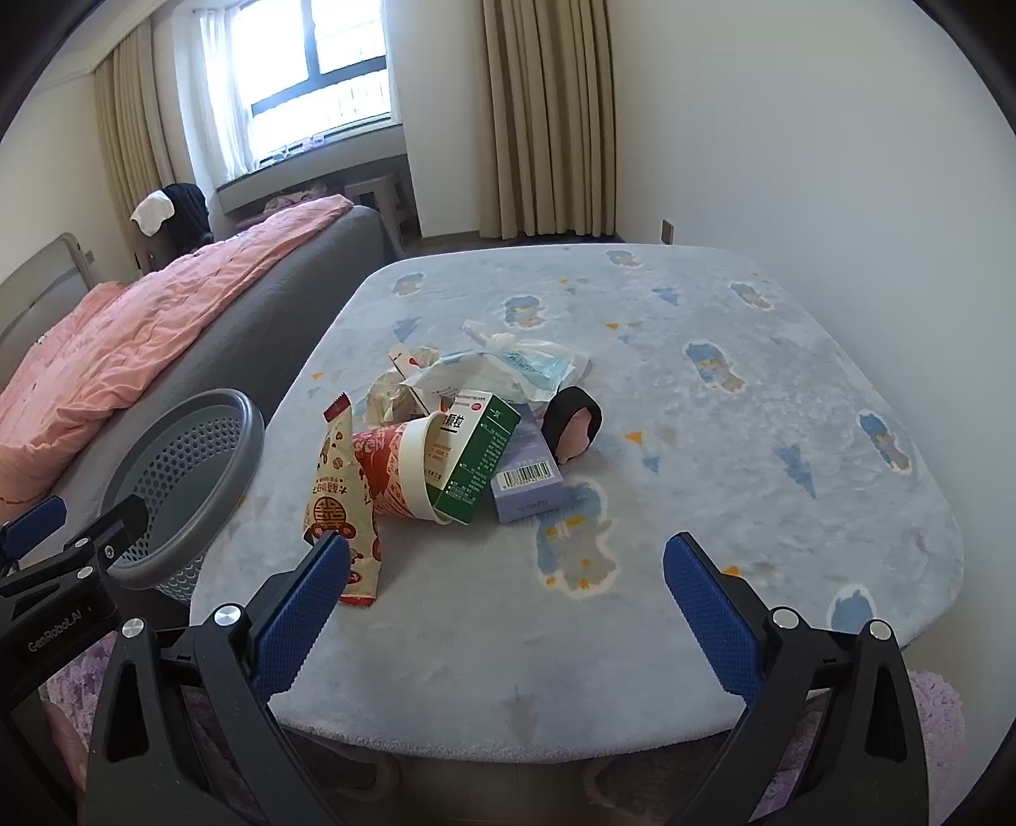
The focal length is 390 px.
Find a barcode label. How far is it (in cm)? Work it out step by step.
Pixel: (538, 471)
Edge pixels: (498, 482), (549, 469)
Size in pixels = √((549 - 498)² + (482 - 469)²) = 53 px
True size ≈ 3.3 cm
Distance from the camera = focal length · true size / size in pixels = 390 · 3.3 / 53 = 24.3 cm
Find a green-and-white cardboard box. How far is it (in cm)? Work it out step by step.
Pixel: (463, 454)
Edge pixels: (435, 509), (491, 394)
Size in pixels = √((491 - 435)² + (509 - 394)²) = 128 px
True size ≈ 7.7 cm
Distance from the camera = focal length · true size / size in pixels = 390 · 7.7 / 128 = 23.5 cm
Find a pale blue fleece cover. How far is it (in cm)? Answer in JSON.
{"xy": [541, 638], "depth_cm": 19.8}
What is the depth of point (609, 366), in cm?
36.9
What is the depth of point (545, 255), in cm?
59.7
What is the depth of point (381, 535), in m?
0.25
